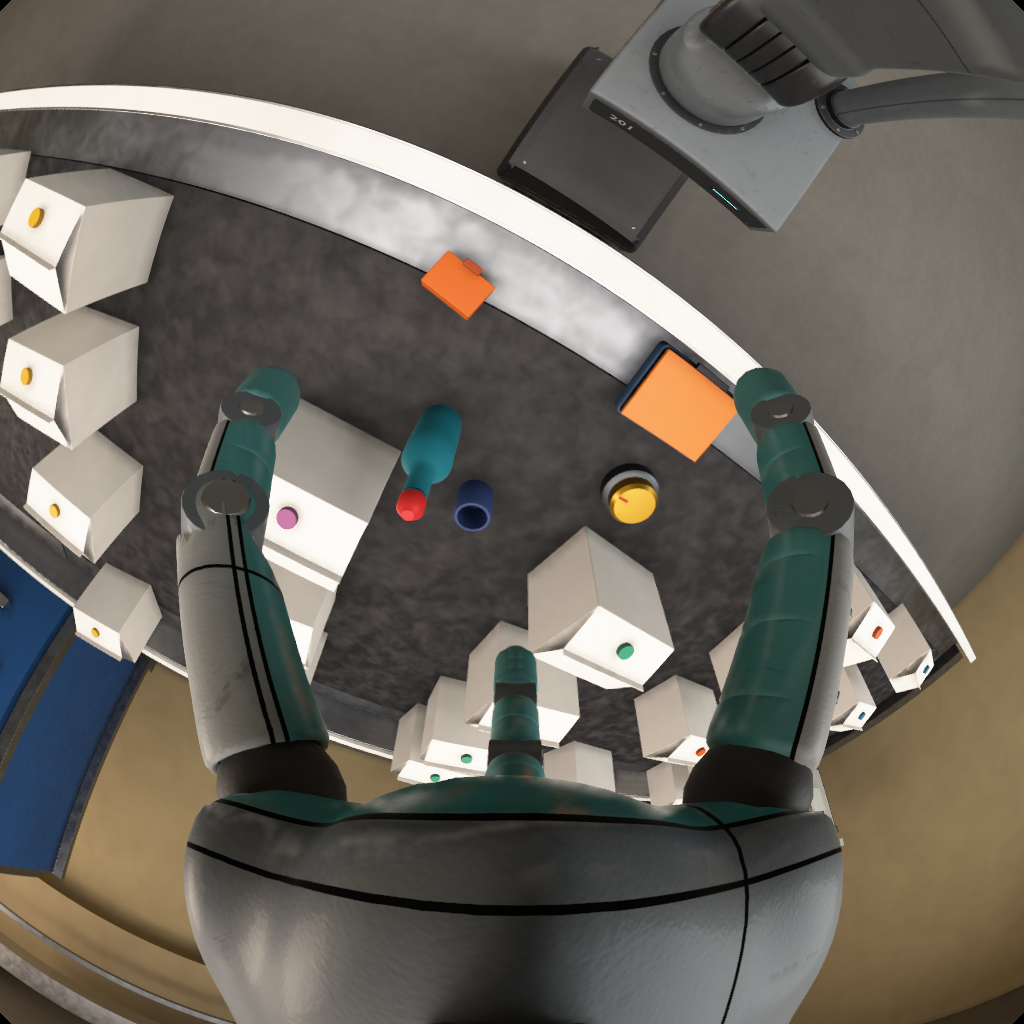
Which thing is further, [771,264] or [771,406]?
[771,264]

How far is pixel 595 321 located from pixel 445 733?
1.047 m

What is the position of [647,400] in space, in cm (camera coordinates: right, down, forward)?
(21.3, -17.5, 64.1)

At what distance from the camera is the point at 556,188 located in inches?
36.88

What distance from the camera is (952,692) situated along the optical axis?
2196 millimetres

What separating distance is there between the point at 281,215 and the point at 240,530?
70.7cm

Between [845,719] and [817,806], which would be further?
[817,806]

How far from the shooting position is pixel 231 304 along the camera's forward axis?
575mm

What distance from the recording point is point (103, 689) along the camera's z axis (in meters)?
1.544

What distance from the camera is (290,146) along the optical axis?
1.426 ft

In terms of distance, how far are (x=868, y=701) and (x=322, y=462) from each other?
180.6cm

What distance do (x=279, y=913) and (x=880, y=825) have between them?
4979mm

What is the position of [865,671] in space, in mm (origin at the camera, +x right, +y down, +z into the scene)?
(1492, 673, 1305)

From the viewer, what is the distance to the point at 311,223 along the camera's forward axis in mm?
517

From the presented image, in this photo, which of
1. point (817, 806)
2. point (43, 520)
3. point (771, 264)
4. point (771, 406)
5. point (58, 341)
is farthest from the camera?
point (817, 806)

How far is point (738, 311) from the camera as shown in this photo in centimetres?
133.5

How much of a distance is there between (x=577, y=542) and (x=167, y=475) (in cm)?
95.1

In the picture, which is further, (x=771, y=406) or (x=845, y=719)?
(x=845, y=719)

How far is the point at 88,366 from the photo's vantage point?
0.472 metres

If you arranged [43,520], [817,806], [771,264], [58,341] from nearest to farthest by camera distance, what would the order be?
[58,341]
[43,520]
[771,264]
[817,806]

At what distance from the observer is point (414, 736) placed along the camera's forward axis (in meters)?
1.217

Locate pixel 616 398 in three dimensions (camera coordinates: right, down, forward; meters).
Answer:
(0.174, -0.189, 0.687)

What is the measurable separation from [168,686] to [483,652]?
419.4 cm
